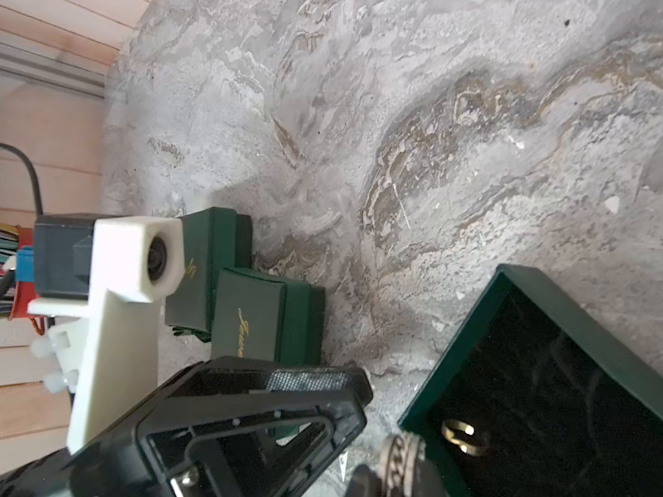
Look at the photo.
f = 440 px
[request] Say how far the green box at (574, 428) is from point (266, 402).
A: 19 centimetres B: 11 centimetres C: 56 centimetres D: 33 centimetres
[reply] B
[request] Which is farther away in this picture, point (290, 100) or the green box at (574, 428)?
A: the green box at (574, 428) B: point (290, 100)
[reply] B
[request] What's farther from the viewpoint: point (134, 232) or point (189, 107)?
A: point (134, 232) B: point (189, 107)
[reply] B
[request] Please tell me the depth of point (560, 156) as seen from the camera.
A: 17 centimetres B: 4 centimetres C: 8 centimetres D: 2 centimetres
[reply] A
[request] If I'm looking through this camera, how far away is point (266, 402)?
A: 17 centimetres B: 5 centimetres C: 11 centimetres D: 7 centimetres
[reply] A
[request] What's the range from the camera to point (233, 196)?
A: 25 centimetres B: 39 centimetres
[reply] B
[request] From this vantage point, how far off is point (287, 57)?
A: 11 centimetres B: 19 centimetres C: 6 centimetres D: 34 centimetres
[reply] D
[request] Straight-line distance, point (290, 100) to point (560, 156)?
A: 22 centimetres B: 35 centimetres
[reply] A
